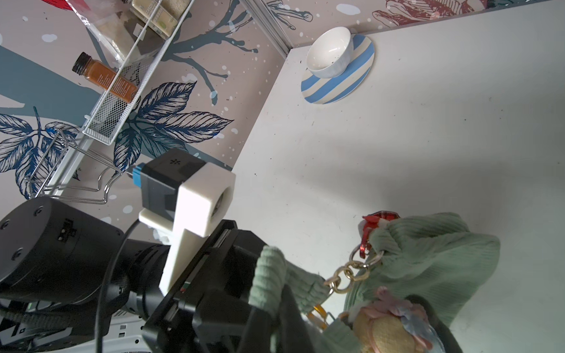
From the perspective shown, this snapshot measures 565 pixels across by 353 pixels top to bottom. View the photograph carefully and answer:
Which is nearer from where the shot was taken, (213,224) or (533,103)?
(213,224)

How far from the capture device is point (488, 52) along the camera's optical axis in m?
0.384

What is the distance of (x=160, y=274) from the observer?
0.171m

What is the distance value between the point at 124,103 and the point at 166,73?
0.159 m

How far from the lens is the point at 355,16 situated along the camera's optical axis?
580mm

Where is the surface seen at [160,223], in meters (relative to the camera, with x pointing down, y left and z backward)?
(0.026, 0.074, -0.130)

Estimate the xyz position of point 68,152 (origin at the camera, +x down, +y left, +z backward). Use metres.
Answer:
(-0.050, 0.472, -0.460)

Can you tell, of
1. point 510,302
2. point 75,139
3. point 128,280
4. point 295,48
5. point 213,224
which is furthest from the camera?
point 295,48

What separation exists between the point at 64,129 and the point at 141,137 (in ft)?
0.505

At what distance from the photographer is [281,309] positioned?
0.263 ft

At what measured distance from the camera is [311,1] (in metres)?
0.602

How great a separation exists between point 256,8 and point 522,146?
717 millimetres

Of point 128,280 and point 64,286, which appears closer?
point 64,286

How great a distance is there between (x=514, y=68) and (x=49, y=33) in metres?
0.853

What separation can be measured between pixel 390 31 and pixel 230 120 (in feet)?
1.670

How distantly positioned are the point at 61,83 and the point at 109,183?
234 millimetres

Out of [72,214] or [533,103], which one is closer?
[72,214]

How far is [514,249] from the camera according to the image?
0.288m

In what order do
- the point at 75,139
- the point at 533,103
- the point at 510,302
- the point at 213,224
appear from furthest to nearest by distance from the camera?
the point at 75,139 → the point at 533,103 → the point at 510,302 → the point at 213,224

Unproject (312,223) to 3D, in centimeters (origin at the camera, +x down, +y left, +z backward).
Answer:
(9.2, -6.2, -47.0)

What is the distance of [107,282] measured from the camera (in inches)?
6.26

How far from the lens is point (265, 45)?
2.485ft

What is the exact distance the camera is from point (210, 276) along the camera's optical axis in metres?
0.153
